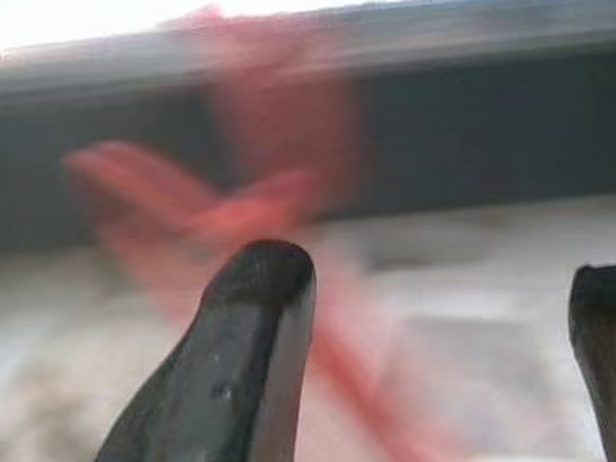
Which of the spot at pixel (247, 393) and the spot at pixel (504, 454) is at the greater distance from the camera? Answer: the spot at pixel (504, 454)
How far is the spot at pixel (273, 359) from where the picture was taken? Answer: approx. 7.0 centimetres
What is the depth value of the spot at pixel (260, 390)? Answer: approx. 6.5 centimetres
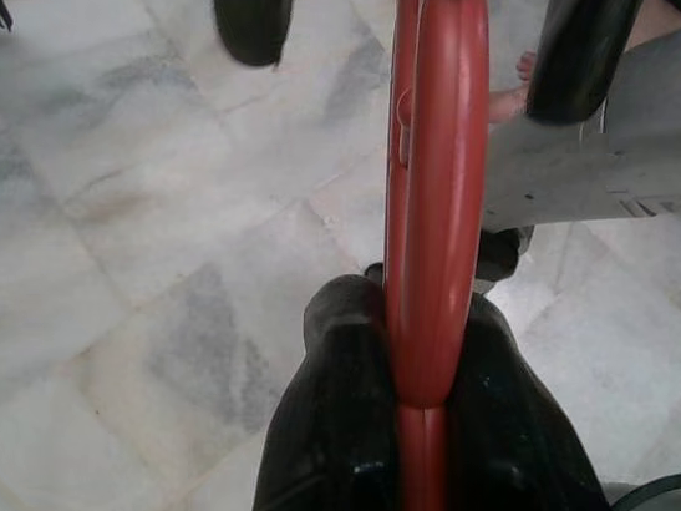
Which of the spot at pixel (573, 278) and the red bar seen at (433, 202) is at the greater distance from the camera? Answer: the spot at pixel (573, 278)
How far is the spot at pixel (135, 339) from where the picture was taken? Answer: approx. 77.0 centimetres
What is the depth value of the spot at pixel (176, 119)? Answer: approx. 86.4 centimetres
